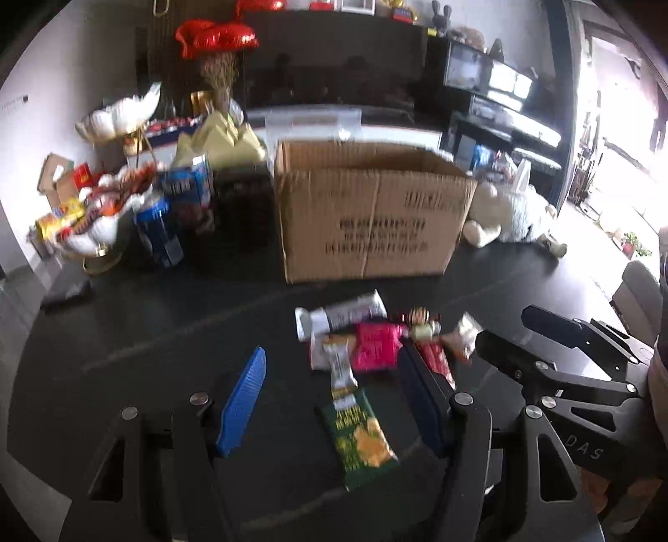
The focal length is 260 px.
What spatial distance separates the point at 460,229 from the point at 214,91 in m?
1.60

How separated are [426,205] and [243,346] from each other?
0.843ft

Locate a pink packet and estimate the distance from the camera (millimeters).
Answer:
(375, 346), 240 millimeters

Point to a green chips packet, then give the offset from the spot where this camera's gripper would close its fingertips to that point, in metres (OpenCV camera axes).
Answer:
(358, 437), offset (0.025, 0.102, 0.066)

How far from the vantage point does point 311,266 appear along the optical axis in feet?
1.03

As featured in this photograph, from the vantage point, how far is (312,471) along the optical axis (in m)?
0.18

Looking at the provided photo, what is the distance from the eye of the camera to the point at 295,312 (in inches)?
11.22

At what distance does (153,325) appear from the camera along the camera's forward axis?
274 mm

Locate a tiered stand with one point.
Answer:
[104, 124]

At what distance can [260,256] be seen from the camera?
37.3 centimetres

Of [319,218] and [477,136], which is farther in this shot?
[477,136]

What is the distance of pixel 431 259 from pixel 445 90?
1.60 meters

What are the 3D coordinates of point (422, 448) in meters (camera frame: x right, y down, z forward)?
(0.087, 0.157, 0.195)

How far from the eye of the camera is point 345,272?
1.080 feet

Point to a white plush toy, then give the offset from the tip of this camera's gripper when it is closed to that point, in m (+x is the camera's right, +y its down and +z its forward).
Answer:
(509, 212), offset (0.343, -0.171, 0.264)

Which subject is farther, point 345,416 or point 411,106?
point 411,106

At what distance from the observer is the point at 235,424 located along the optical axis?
0.234 feet

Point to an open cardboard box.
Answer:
(368,208)

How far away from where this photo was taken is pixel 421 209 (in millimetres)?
266

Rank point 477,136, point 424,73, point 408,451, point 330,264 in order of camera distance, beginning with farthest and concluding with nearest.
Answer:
point 477,136 > point 424,73 > point 330,264 > point 408,451

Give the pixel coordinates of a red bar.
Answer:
(436,358)

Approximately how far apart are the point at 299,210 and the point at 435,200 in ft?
0.49

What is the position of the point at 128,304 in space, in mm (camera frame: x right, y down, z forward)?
(-300, 32, 293)
